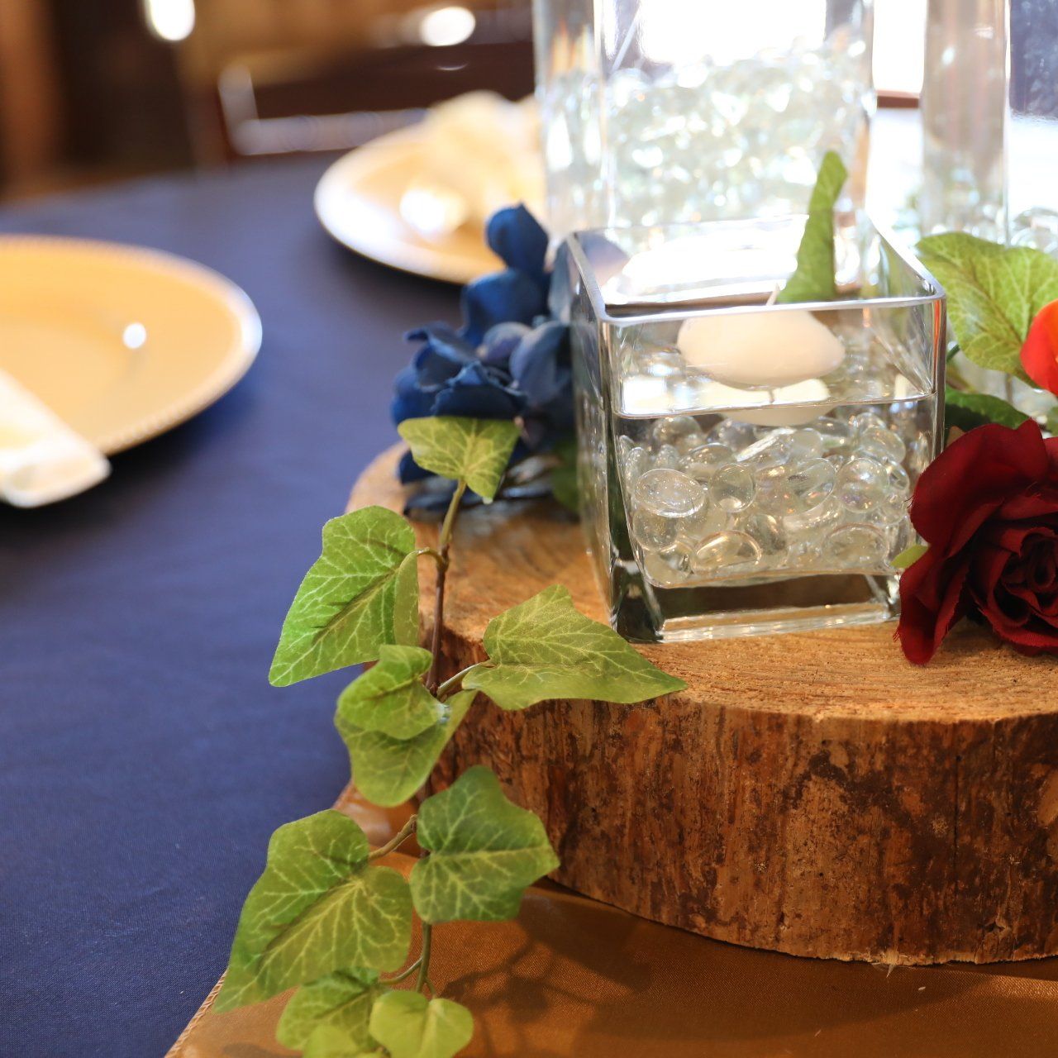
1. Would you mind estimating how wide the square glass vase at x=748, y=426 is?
About 11 centimetres.
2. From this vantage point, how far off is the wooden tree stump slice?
About 66 centimetres.
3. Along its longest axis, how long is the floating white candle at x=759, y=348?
About 5 centimetres.
